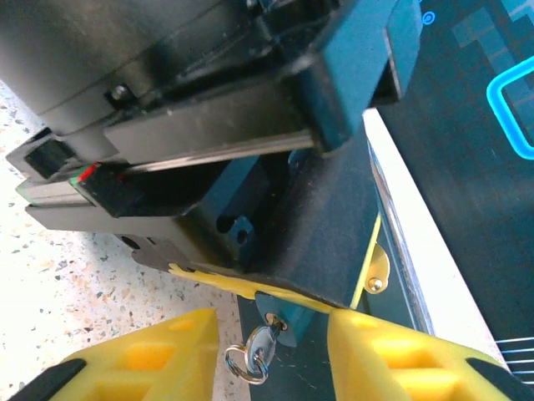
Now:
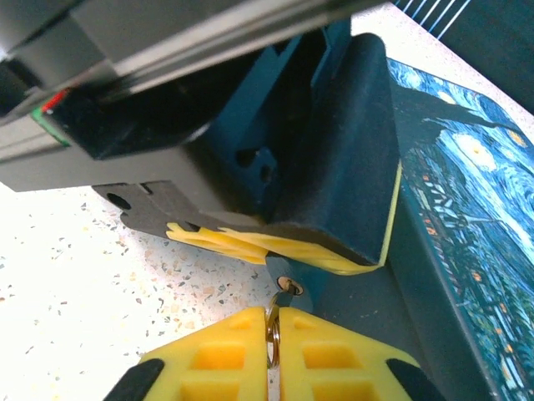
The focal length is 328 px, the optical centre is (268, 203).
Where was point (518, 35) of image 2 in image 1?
[417, 102]
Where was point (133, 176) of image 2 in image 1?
moved
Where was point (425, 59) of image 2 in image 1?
hidden
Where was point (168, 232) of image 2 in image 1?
moved
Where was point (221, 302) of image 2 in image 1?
[57, 277]
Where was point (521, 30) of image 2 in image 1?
[420, 99]
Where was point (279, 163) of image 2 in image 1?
moved
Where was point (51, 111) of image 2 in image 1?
moved
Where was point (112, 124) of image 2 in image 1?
moved
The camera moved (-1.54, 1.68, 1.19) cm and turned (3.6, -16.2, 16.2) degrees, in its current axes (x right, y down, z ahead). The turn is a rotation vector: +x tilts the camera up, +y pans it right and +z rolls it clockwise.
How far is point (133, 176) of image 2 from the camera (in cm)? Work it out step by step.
In image 1: it moved, so can't triangulate
Depth ≈ 4.9 cm
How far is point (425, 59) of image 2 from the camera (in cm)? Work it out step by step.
In image 1: hidden, so can't triangulate
Depth ≈ 42.5 cm
